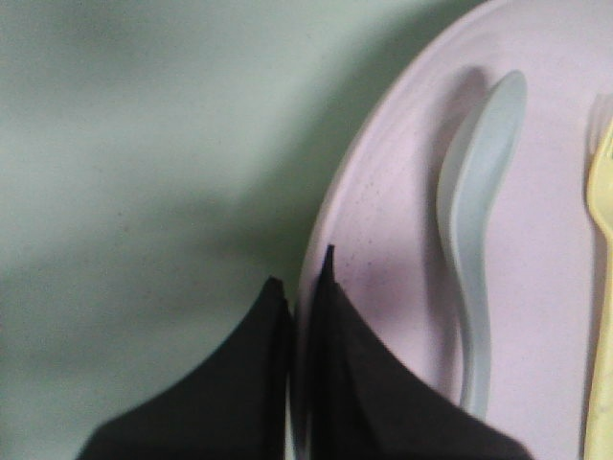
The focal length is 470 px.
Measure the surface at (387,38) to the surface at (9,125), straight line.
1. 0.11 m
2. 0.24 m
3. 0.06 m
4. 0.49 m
1.

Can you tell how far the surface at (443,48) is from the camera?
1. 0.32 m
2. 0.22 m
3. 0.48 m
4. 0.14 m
4.

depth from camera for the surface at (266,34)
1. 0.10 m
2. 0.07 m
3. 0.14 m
3.

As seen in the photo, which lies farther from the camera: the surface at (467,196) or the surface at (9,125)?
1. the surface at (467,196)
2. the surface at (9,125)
1.

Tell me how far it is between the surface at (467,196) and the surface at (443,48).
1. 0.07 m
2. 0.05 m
2.

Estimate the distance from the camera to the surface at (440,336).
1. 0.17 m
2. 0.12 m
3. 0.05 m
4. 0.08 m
1.

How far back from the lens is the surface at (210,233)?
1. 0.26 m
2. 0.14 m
2.

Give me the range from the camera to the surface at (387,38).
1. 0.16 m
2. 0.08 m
1.

